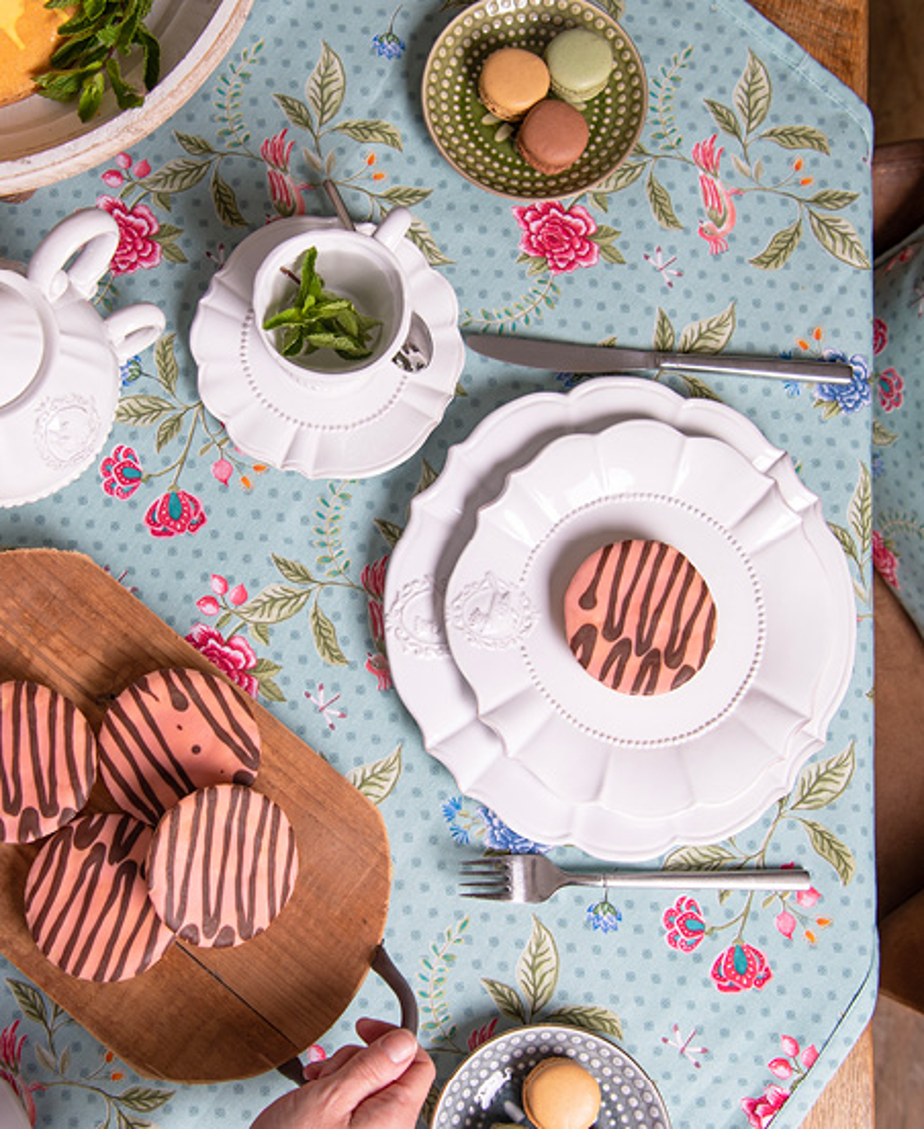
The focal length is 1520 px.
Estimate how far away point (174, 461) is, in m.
0.91
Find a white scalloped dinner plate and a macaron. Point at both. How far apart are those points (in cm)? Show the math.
White scalloped dinner plate: pixel (456, 696), depth ~ 89.5 cm
Macaron: pixel (579, 64), depth ~ 89.0 cm
Difference in the image plane ~ 37.7 cm
Depth difference = 89.5 - 89.0 = 0.5 cm
Total distance = sqrt(difference in the image plane**2 + depth difference**2) = sqrt(37.7**2 + 0.5**2) = 37.7 cm
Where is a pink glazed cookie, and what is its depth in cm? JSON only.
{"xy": [95, 900], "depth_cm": 85.1}
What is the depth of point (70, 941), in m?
0.85
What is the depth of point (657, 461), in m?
0.90
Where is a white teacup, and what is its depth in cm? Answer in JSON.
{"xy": [346, 281], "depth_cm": 86.8}
